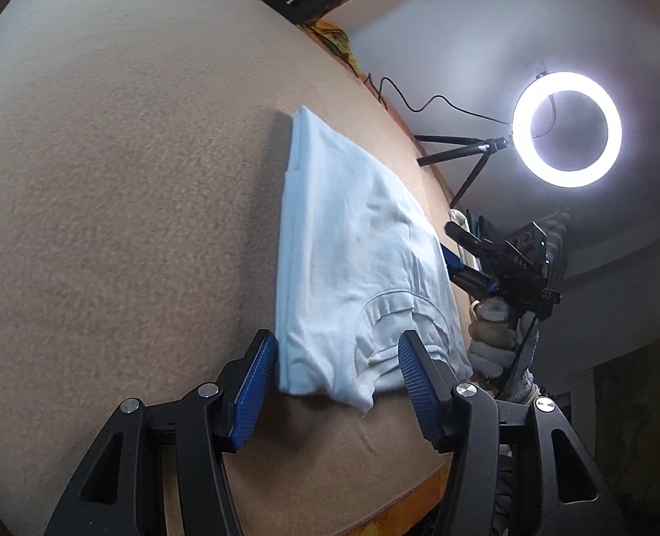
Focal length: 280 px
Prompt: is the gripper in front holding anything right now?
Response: no, its jaws are open

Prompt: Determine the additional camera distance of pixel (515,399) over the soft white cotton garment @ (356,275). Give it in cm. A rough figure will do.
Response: 11 cm farther.

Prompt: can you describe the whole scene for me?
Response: a pale, folded garment lies on a wide tan surface, with two black gripper jaws with blue ridged pads in front of it. on the right, a gloved hand is holding another dark device. a bright ring light on a black tripod stands behind, in an otherwise dim room.

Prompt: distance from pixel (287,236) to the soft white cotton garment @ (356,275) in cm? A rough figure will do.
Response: About 4 cm apart.

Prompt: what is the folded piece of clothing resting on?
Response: the folded clothing is lying on a tan, fabric-like surface.

